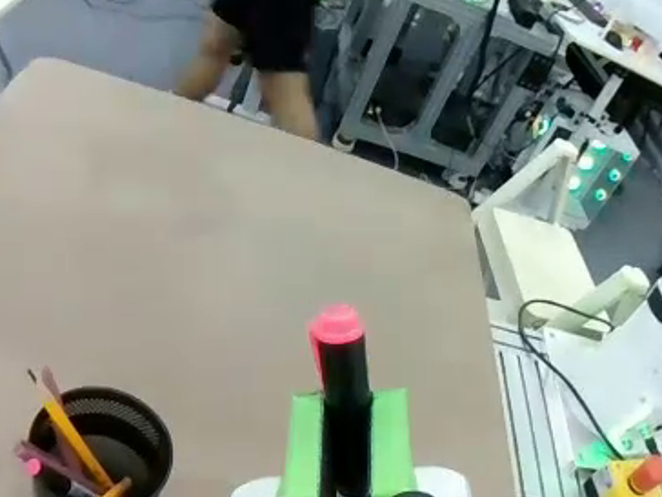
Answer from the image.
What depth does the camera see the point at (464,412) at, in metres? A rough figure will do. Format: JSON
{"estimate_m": 0.60}
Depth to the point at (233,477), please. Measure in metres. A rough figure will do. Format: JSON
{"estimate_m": 0.47}
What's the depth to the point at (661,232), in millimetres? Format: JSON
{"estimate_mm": 3440}
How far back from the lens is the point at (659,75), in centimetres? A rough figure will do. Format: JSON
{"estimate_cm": 234}
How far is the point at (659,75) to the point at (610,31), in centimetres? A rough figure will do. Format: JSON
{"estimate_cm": 27}
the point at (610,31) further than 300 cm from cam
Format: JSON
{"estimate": false}
